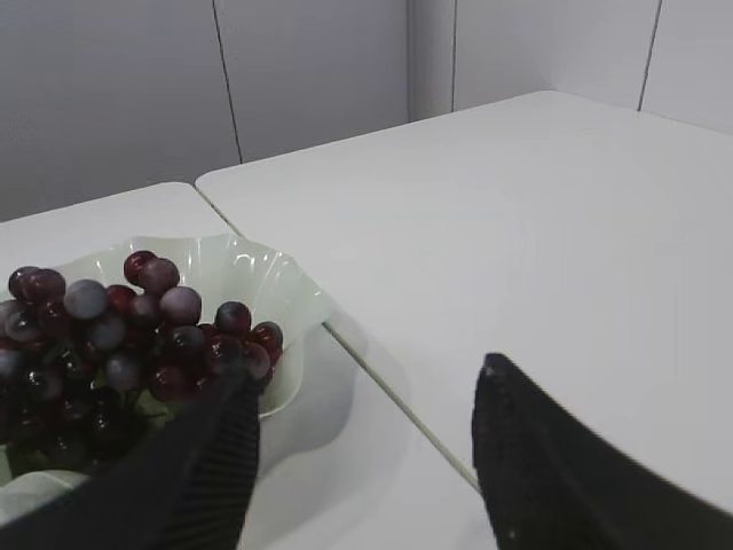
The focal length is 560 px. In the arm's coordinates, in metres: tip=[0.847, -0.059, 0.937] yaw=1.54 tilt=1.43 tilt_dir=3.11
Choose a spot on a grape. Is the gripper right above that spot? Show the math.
Grape: at (115, 332)
Where the gripper would land: below the picture
Error right in the picture: about -0.115 m
Error up in the picture: about 0.121 m
Picture right, in the arm's axes = (cos(yaw), sin(yaw)) = (cos(1.54), sin(1.54)) = (0.031, 1.000)
Picture up, in the arm's axes = (-sin(yaw), cos(yaw)) = (-1.000, 0.031)
Move = error right * picture right + error up * picture up = -0.115 * (0.031, 1.000) + 0.121 * (-1.000, 0.031) = (-0.125, -0.111) m
Target = tip + move = (0.847, -0.059) + (-0.125, -0.111) = (0.722, -0.170) m
Length of the move = sqrt((-0.125)^2 + (-0.111)^2) = 0.167 m
Lined up (within 0.02 m)? 0.167 >= 0.02, so no
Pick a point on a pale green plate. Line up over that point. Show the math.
Pale green plate: at (276, 288)
Where the gripper would land: below the picture
Error right in the picture: about -0.053 m
Error up in the picture: about 0.218 m
Picture right, in the arm's axes = (cos(yaw), sin(yaw)) = (cos(1.54), sin(1.54)) = (0.031, 1.000)
Picture up, in the arm's axes = (-sin(yaw), cos(yaw)) = (-1.000, 0.031)
Move = error right * picture right + error up * picture up = -0.053 * (0.031, 1.000) + 0.218 * (-1.000, 0.031) = (-0.220, -0.046) m
Target = tip + move = (0.847, -0.059) + (-0.220, -0.046) = (0.627, -0.105) m
Length of the move = sqrt((-0.220)^2 + (-0.046)^2) = 0.225 m
Lined up to begin with (within 0.02 m)? 0.225 >= 0.02, so no
